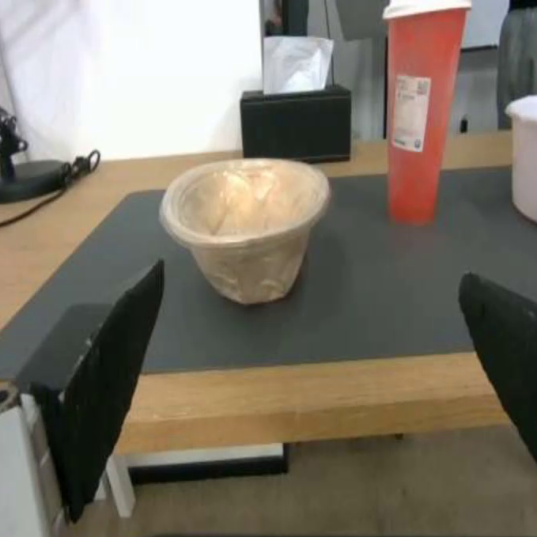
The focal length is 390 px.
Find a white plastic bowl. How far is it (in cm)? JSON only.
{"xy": [243, 214], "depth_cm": 41.6}
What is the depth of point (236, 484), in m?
1.170
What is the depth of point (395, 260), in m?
0.392
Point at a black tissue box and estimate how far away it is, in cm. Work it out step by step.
Position in the image: (304, 127)
Opposite edges: (241, 128), (350, 122)
Size in the image = √((350 − 241)² + (128 − 122)²) = 109 px
Real size ≈ 19.4 cm
Depth = focal length × real size ÷ size in the image = 390 × 19.4 ÷ 109 = 69.4 cm
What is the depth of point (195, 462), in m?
1.172
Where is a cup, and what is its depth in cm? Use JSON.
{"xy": [425, 26], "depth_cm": 37.5}
